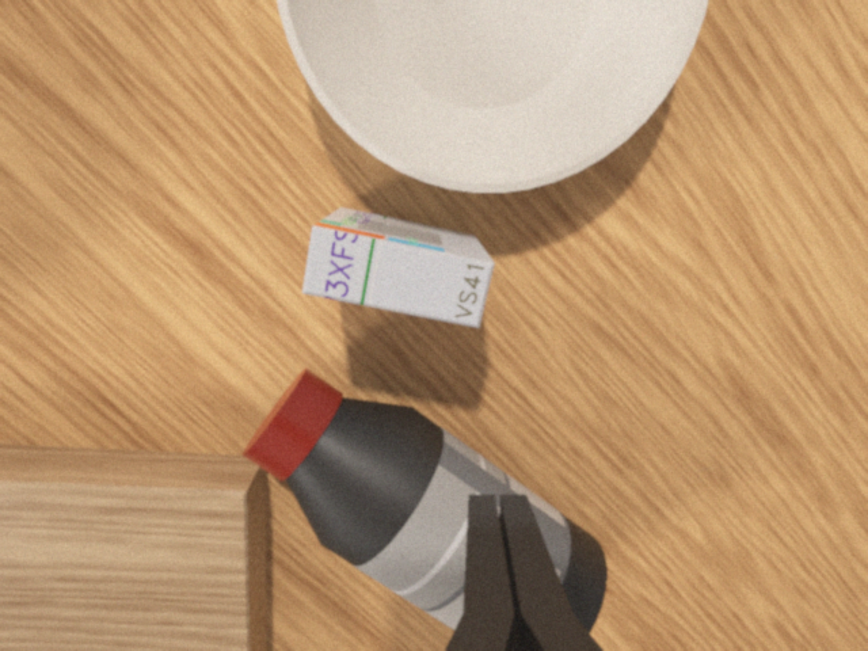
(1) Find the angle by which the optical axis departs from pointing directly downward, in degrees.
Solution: 16
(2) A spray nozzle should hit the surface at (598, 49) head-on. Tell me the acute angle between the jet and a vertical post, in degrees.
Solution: 43
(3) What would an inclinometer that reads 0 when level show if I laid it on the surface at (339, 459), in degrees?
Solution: 35
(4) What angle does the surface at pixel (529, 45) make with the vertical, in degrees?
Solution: 90
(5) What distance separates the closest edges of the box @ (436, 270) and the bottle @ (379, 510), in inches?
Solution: 1.2
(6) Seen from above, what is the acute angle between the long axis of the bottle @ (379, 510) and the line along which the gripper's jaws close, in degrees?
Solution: 39
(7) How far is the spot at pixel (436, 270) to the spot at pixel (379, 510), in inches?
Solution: 2.6
